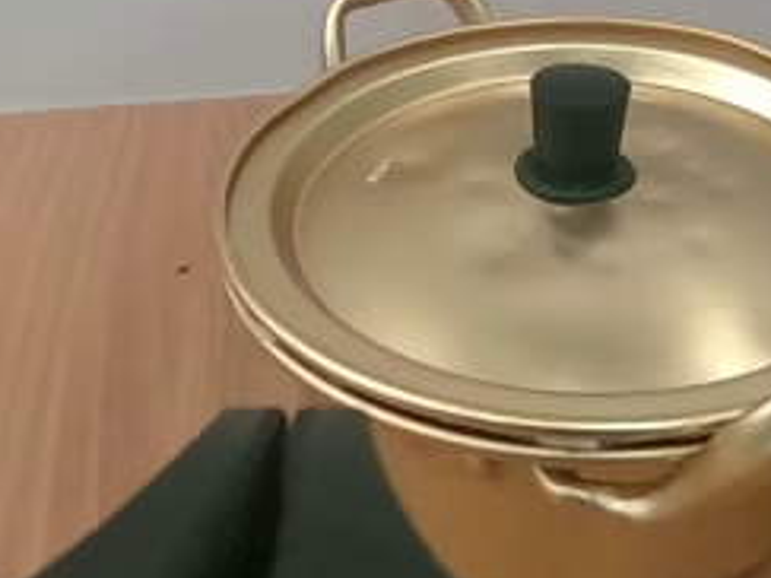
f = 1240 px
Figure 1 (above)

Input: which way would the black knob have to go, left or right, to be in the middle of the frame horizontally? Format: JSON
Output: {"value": "left"}
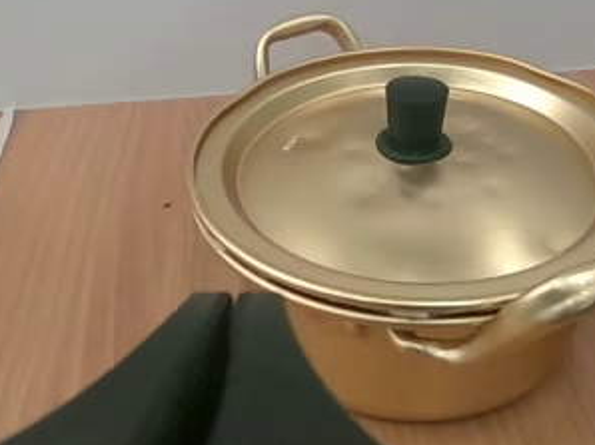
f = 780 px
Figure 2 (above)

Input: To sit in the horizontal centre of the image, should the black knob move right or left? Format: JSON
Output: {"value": "left"}
